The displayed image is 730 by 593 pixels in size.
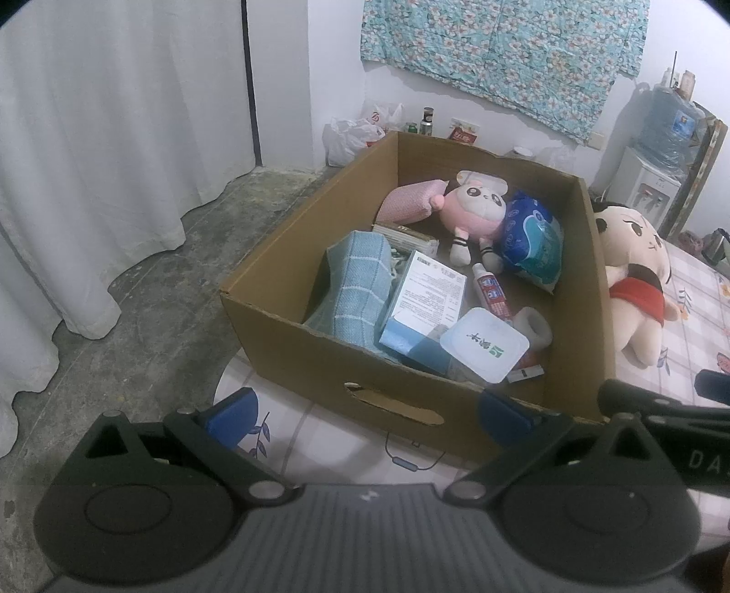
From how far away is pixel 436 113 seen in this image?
1521mm

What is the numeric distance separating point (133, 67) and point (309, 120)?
0.765 metres

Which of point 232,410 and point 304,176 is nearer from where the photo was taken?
point 232,410

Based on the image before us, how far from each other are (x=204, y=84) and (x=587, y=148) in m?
1.771

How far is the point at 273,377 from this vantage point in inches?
10.76

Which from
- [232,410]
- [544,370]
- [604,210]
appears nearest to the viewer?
[232,410]

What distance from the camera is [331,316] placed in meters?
0.269

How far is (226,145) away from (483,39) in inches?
50.65

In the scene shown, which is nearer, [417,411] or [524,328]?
[417,411]

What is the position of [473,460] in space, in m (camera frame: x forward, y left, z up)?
(0.233, -0.081, -0.116)

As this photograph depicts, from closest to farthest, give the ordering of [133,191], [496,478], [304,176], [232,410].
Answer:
[496,478]
[232,410]
[133,191]
[304,176]

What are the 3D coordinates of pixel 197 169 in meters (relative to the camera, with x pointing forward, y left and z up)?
(1.140, 0.687, 0.563)

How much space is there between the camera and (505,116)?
4.535 feet

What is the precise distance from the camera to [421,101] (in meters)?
1.496

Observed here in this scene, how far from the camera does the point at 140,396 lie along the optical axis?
707mm

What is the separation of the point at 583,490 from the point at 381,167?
17.53 inches

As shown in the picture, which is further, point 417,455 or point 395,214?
point 395,214

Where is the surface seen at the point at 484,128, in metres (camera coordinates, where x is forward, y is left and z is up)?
(1.480, -0.597, 0.937)

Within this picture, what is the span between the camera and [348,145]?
4.449 feet

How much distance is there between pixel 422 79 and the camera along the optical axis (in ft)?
4.600

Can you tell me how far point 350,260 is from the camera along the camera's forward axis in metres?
0.281

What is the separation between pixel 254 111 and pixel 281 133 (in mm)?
193

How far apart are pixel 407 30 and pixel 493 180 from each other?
1421 mm
